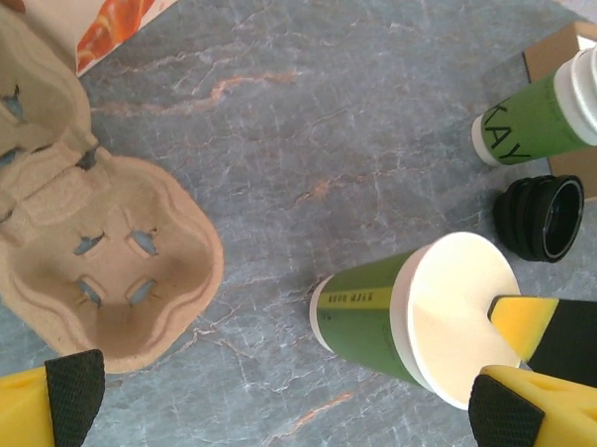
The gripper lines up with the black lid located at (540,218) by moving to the right.
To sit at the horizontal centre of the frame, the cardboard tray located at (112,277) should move right.
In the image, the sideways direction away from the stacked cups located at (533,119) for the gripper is left.
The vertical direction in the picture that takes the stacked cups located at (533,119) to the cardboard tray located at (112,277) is down.
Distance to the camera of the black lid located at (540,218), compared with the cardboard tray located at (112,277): farther.
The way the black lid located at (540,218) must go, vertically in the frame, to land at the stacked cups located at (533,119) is up.
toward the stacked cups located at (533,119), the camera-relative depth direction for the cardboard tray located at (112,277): farther
